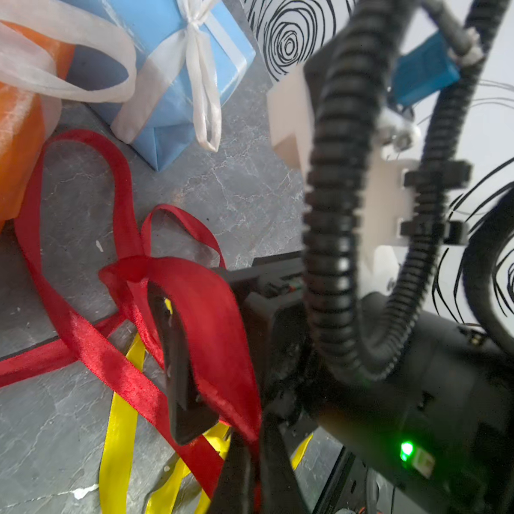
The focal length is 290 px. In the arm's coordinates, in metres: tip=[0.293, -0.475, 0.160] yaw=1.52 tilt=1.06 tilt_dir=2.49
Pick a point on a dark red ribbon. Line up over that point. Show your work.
Dark red ribbon: pixel (95, 348)
Going straight down, the gripper lands at: (202, 412)
Offset right in the picture ≈ -0.010 m
Offset up in the picture ≈ 0.028 m
Picture right, in the arm's axes = (cos(yaw), sin(yaw)) = (cos(1.52), sin(1.52)) = (0.051, 0.999)
Picture up, in the arm's axes = (-sin(yaw), cos(yaw)) = (-0.999, 0.051)
Move = offset right × picture right + offset up × picture up = -0.010 × (0.051, 0.999) + 0.028 × (-0.999, 0.051) = (-0.028, -0.009) m
Target = tip + move = (0.293, -0.475) + (-0.028, -0.009) = (0.265, -0.484) m
Distance to move = √((-0.028)² + (-0.009)²) = 0.029 m
Lined up before moving (within 0.02 m)? 0.029 ≥ 0.02, so no
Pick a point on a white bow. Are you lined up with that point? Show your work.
White bow: pixel (202, 80)
Going straight down, the gripper lands at: (202, 412)
Offset right in the picture ≈ 0.007 m
Offset up in the picture ≈ 0.198 m
Picture right, in the arm's axes = (cos(yaw), sin(yaw)) = (cos(1.52), sin(1.52)) = (0.051, 0.999)
Picture up, in the arm's axes = (-sin(yaw), cos(yaw)) = (-0.999, 0.051)
Move = offset right × picture right + offset up × picture up = 0.007 × (0.051, 0.999) + 0.198 × (-0.999, 0.051) = (-0.197, 0.017) m
Target = tip + move = (0.293, -0.475) + (-0.197, 0.017) = (0.096, -0.458) m
Distance to move = √((-0.197)² + 0.017²) = 0.198 m
Lined up (within 0.02 m)? 0.198 ≥ 0.02, so no
